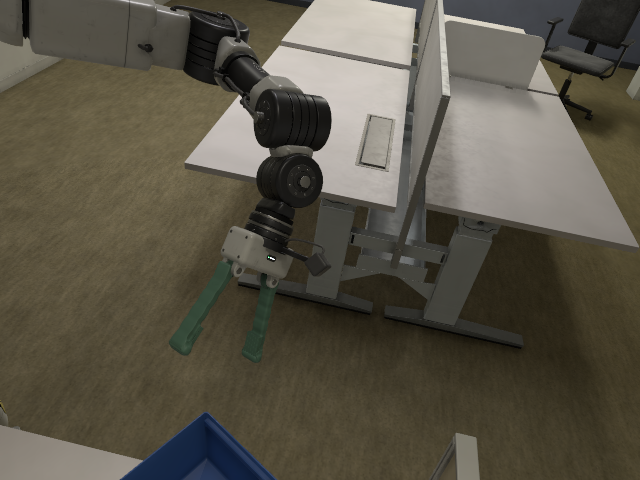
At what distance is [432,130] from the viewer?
4.927 feet

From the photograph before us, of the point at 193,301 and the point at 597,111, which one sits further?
the point at 597,111

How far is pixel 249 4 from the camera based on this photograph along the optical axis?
18.066 feet

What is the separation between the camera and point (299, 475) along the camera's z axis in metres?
1.521

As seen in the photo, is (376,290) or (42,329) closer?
(42,329)

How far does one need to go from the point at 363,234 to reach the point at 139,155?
5.244ft

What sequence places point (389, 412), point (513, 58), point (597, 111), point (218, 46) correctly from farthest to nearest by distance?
point (597, 111)
point (513, 58)
point (389, 412)
point (218, 46)

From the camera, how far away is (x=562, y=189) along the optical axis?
1844 mm

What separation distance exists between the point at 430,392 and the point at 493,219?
67.8 centimetres

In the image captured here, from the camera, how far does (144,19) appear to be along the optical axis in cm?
74.9

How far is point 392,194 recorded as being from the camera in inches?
66.14

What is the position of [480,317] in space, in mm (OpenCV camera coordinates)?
(702, 339, 2159)

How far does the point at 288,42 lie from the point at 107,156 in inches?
46.89

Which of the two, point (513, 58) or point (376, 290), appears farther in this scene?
point (513, 58)

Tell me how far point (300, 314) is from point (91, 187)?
51.91 inches

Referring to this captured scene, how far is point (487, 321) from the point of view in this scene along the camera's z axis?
214.6cm

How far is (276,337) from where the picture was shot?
192.5 centimetres

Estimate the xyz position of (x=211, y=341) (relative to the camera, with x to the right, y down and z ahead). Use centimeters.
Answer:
(-41.1, 38.5, 186.9)

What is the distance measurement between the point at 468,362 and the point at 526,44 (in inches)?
64.70

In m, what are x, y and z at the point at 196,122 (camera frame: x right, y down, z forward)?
(-0.802, -0.763, 3.202)

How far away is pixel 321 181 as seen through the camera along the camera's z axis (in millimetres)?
671

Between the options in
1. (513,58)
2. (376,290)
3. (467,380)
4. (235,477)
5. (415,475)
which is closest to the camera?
(235,477)

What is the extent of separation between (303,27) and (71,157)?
1.532m
